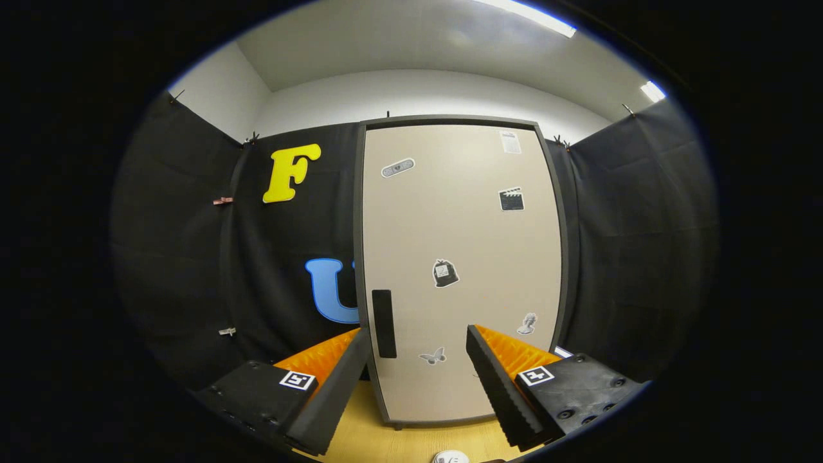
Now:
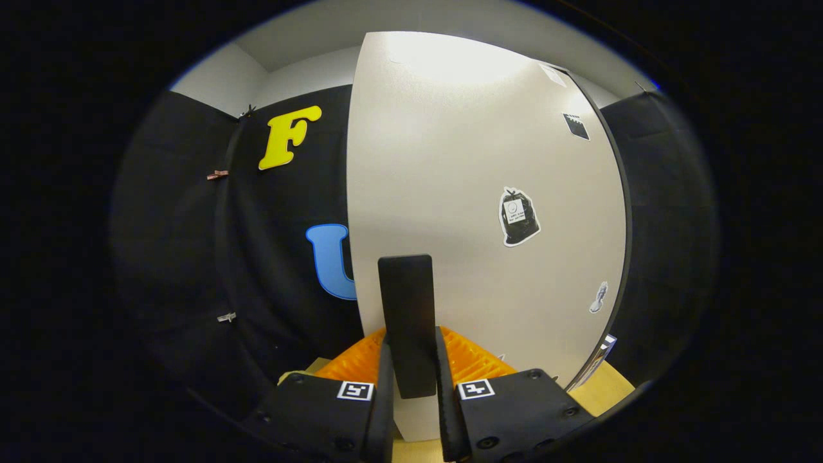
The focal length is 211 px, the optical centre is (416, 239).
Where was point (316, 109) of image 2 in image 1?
[316, 148]
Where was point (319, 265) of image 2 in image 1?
[317, 293]
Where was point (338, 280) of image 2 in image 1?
[334, 307]
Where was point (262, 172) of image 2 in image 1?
[265, 204]
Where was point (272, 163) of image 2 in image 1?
[275, 198]
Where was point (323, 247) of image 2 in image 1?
[320, 278]
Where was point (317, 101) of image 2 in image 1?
[317, 139]
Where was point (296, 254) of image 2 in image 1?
[295, 282]
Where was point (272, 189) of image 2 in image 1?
[274, 222]
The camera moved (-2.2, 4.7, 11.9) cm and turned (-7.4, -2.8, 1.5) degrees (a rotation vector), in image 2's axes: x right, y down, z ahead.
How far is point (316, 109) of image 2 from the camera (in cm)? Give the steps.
Same point in image 1: (316, 148)
Lens distortion: too large to triangulate
Depth by eye ~ 60.1 cm
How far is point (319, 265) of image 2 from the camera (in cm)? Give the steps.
Same point in image 1: (317, 293)
Lens distortion: too large to triangulate
Depth by eye ~ 63.4 cm
